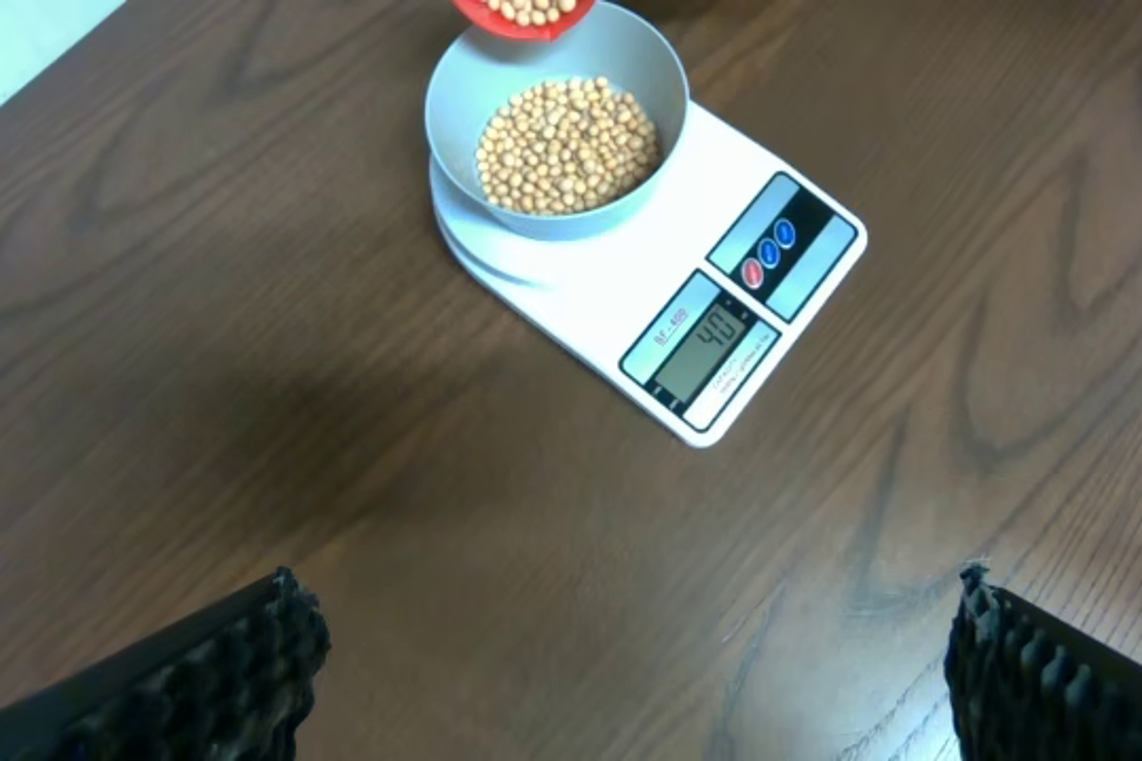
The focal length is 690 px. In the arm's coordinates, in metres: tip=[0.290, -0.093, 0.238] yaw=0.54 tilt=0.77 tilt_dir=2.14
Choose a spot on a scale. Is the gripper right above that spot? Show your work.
Scale: pixel (679, 299)
Going straight down, the gripper lands at: (650, 607)
Gap right in the picture ≈ 0.015 m
Gap up in the picture ≈ 0.147 m
Picture right, in the arm's axes = (cos(yaw), sin(yaw)) = (cos(0.54), sin(0.54)) = (0.858, 0.514)
Picture up, in the arm's axes = (-sin(yaw), cos(yaw)) = (-0.514, 0.858)
Move = gap right × picture right + gap up × picture up = 0.015 × (0.858, 0.514) + 0.147 × (-0.514, 0.858) = (-0.063, 0.134) m
Target = tip + move = (0.290, -0.093) + (-0.063, 0.134) = (0.227, 0.041) m
Length of the move = √((-0.063)² + 0.134²) = 0.148 m
Lined up (within 0.02 m)? 0.148 ≥ 0.02, so no
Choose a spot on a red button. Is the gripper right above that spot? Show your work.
Red button: pixel (753, 275)
Going straight down, the gripper lands at: (650, 607)
Gap right in the picture ≈ 0.053 m
Gap up in the picture ≈ 0.163 m
Picture right, in the arm's axes = (cos(yaw), sin(yaw)) = (cos(0.54), sin(0.54)) = (0.858, 0.514)
Picture up, in the arm's axes = (-sin(yaw), cos(yaw)) = (-0.514, 0.858)
Move = gap right × picture right + gap up × picture up = 0.053 × (0.858, 0.514) + 0.163 × (-0.514, 0.858) = (-0.038, 0.167) m
Target = tip + move = (0.290, -0.093) + (-0.038, 0.167) = (0.252, 0.074) m
Length of the move = √((-0.038)² + 0.167²) = 0.171 m
Lined up (within 0.02 m)? 0.171 ≥ 0.02, so no
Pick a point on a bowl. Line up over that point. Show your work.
Bowl: pixel (614, 49)
Going straight down, the gripper lands at: (650, 607)
Gap right in the picture ≈ -0.018 m
Gap up in the picture ≈ 0.262 m
Picture right, in the arm's axes = (cos(yaw), sin(yaw)) = (cos(0.54), sin(0.54)) = (0.858, 0.514)
Picture up, in the arm's axes = (-sin(yaw), cos(yaw)) = (-0.514, 0.858)
Move = gap right × picture right + gap up × picture up = -0.018 × (0.858, 0.514) + 0.262 × (-0.514, 0.858) = (-0.150, 0.216) m
Target = tip + move = (0.290, -0.093) + (-0.150, 0.216) = (0.140, 0.123) m
Length of the move = √((-0.150)² + 0.216²) = 0.263 m
Lined up before the move (within 0.02 m)? 0.263 ≥ 0.02, so no
